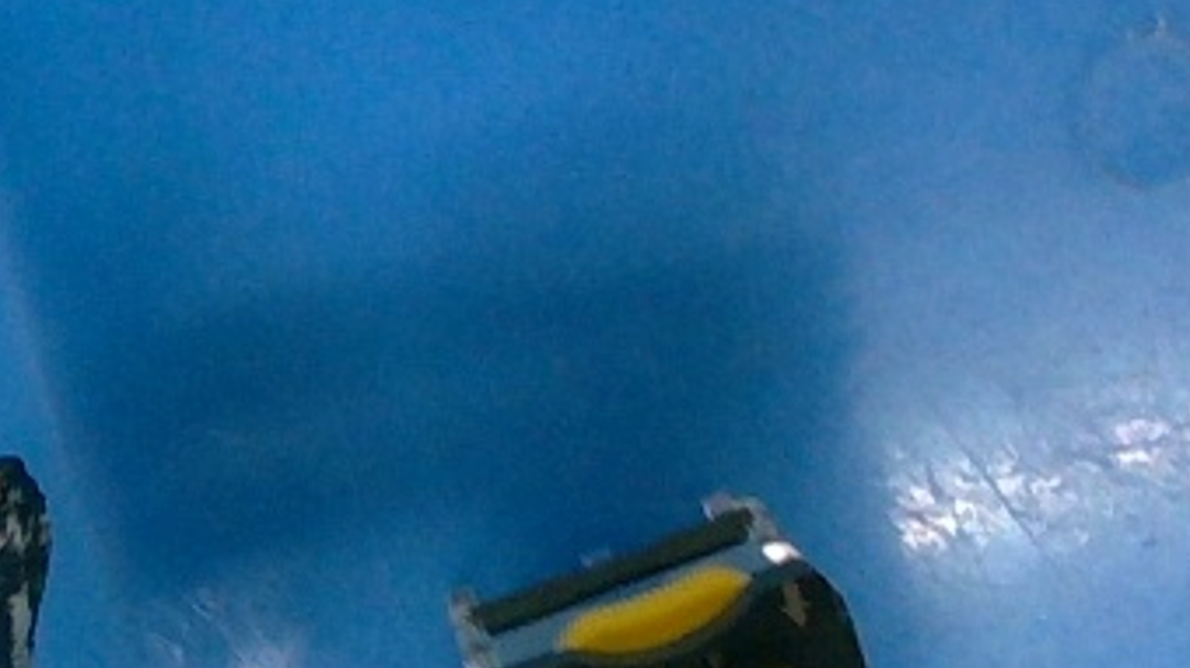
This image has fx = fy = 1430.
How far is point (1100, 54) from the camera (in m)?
0.146
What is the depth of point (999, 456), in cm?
14.5
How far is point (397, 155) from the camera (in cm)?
13.9
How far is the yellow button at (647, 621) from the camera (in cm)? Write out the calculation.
Actual size: about 1.4 cm
Edge pixels: (573, 650), (746, 583)
Size in the image = sqrt((746 - 573)^2 + (650 - 583)^2) = 186 px
Depth = focal length * actual size / size in the image = 1430 * 1.4 / 186 = 10.8 cm
